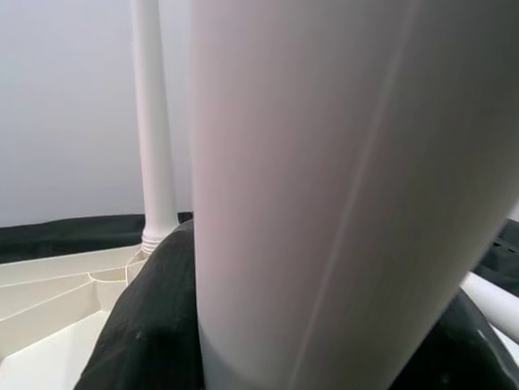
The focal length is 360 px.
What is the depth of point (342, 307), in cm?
5.6
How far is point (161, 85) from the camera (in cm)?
40.8
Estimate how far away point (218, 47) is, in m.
0.05
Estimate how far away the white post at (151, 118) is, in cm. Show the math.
Actual size ≈ 3.1 cm
Edges: (138, 119), (166, 118)
Size in the image = √((166 - 138)² + (119 - 118)²) = 28 px
Depth = focal length · actual size / size in the image = 360 · 3.1 / 28 = 39.9 cm
